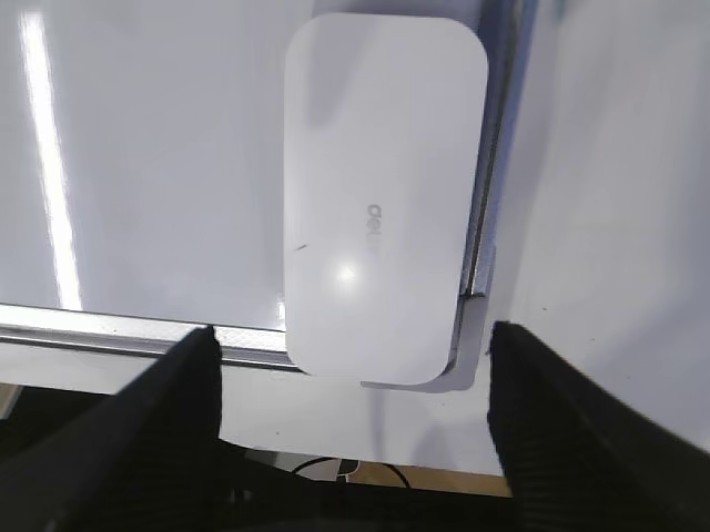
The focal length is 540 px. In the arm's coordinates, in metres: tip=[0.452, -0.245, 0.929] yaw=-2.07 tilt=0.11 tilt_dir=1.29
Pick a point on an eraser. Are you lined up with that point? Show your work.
Eraser: pixel (381, 188)
Going straight down, the gripper lands at: (371, 230)
Error right in the picture ≈ 0.004 m
Error up in the picture ≈ 0.014 m
Picture right, in the arm's axes = (cos(yaw), sin(yaw)) = (cos(-2.07), sin(-2.07)) = (-0.479, -0.878)
Picture up, in the arm's axes = (-sin(yaw), cos(yaw)) = (0.878, -0.479)
Move = error right × picture right + error up × picture up = 0.004 × (-0.479, -0.878) + 0.014 × (0.878, -0.479) = (0.010, -0.010) m
Goal = tip + move = (0.452, -0.245) + (0.010, -0.010) = (0.462, -0.255) m
Distance to move = √(0.010² + (-0.010)²) = 0.014 m
Lined up (within 0.02 m)? 0.014 < 0.02, so yes
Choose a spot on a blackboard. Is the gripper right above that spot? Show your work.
Blackboard: pixel (144, 155)
Going straight down, the gripper lands at: (371, 230)
Error right in the picture ≈ -0.092 m
Error up in the picture ≈ 0.012 m
Picture right, in the arm's axes = (cos(yaw), sin(yaw)) = (cos(-2.07), sin(-2.07)) = (-0.479, -0.878)
Picture up, in the arm's axes = (-sin(yaw), cos(yaw)) = (0.878, -0.479)
Move = error right × picture right + error up × picture up = -0.092 × (-0.479, -0.878) + 0.012 × (0.878, -0.479) = (0.055, 0.075) m
Goal = tip + move = (0.452, -0.245) + (0.055, 0.075) = (0.507, -0.170) m
Distance to move = √(0.055² + 0.075²) = 0.093 m
Lined up (within 0.02 m)? 0.093 ≥ 0.02, so no
